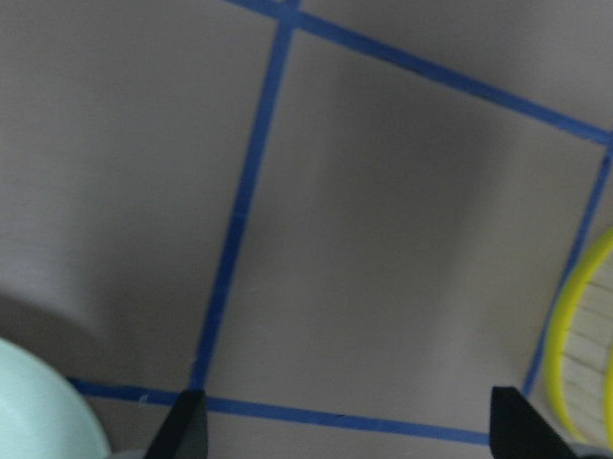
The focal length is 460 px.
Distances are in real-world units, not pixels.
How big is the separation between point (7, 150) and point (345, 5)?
0.657 ft

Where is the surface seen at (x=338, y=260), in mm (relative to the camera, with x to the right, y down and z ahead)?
(20, 20, 297)

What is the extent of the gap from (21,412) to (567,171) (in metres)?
0.379

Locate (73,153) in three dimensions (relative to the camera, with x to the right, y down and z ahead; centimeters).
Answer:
(-12.4, -4.1, 24.9)

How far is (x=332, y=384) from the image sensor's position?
31.3 cm

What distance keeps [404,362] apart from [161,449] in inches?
9.34

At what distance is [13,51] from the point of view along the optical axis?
234 millimetres

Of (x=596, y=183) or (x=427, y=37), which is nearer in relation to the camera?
(x=427, y=37)

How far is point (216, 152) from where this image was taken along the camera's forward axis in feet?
0.876

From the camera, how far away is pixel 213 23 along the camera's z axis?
9.99 inches

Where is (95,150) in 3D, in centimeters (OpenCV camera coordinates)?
(-11.4, -4.3, 25.2)

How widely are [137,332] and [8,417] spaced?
0.273ft

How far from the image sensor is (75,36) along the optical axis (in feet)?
0.785

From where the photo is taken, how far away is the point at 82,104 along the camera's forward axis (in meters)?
0.246

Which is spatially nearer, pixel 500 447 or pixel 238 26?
pixel 500 447

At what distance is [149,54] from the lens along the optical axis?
249 mm

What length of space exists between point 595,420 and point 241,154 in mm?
294

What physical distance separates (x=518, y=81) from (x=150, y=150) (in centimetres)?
23.6

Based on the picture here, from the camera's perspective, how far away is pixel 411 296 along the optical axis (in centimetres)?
31.5

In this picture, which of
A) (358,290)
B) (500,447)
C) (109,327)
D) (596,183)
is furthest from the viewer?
(596,183)

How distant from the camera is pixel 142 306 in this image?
273mm

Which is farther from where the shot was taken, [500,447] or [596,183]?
[596,183]

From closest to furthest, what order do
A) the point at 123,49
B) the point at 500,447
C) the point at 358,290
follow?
the point at 500,447, the point at 123,49, the point at 358,290
